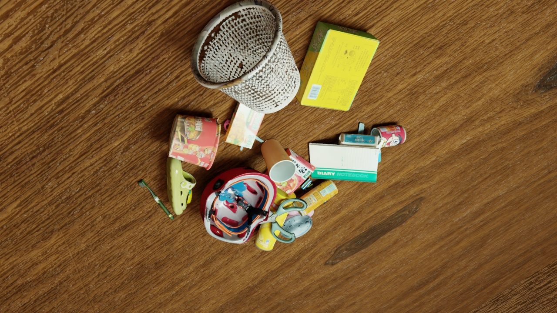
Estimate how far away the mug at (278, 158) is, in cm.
114.4
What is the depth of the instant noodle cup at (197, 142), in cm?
101.7
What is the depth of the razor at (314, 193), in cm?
135.6
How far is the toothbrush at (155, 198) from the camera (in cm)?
117.2
